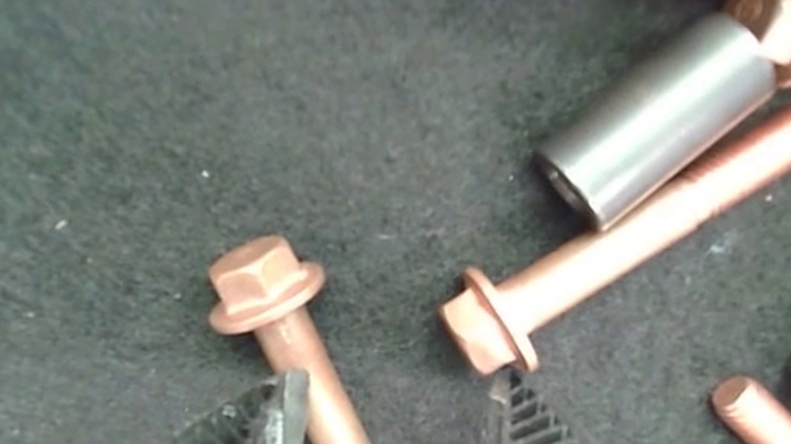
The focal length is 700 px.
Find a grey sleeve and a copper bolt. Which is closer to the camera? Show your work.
Grey sleeve: pixel (656, 121), depth: about 10.1 cm
Copper bolt: pixel (319, 418), depth: about 12.4 cm
Depths: 10.1 < 12.4
Closer to the camera: grey sleeve
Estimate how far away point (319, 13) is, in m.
0.110
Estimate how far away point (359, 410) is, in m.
0.129
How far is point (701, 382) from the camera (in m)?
0.130
